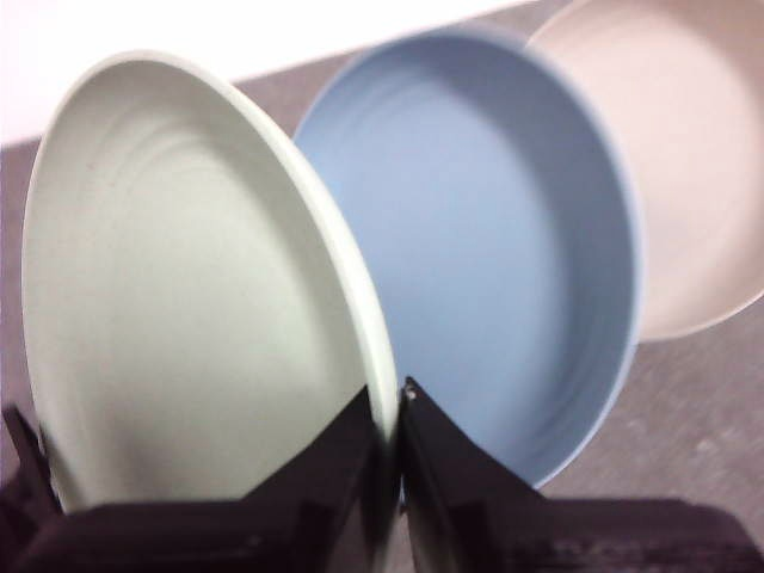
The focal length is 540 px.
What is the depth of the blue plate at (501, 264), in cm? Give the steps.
True span ≈ 18.6 cm
Edges: (405, 38), (585, 444)
Apparent span = sqrt((585 - 405)^2 + (444 - 38)^2) = 444 px
Depth = focal length * true span / apparent span = 540 * 18.6 / 444 = 22.6 cm
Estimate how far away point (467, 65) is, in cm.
23.0
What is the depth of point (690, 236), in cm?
31.2
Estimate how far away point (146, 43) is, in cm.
47.1
